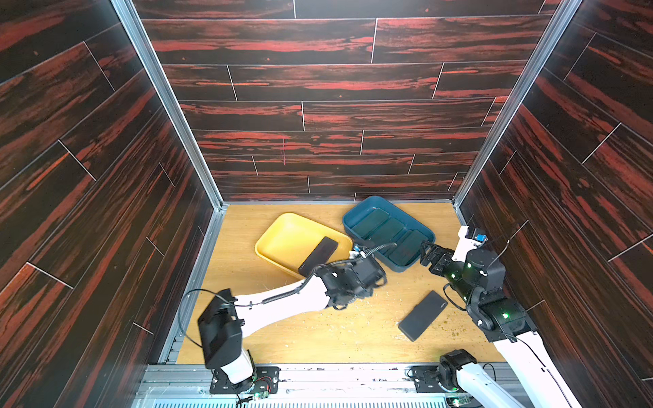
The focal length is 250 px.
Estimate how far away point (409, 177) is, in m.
1.131
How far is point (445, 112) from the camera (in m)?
0.906
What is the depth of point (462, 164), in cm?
108.6
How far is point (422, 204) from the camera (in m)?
1.219
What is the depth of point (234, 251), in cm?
106.4
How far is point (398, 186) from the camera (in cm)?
117.0
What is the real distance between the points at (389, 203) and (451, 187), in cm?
32.9
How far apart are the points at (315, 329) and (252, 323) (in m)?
0.466
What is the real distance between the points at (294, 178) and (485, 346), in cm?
96.0
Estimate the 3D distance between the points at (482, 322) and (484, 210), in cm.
72.5
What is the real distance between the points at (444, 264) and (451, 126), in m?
0.605
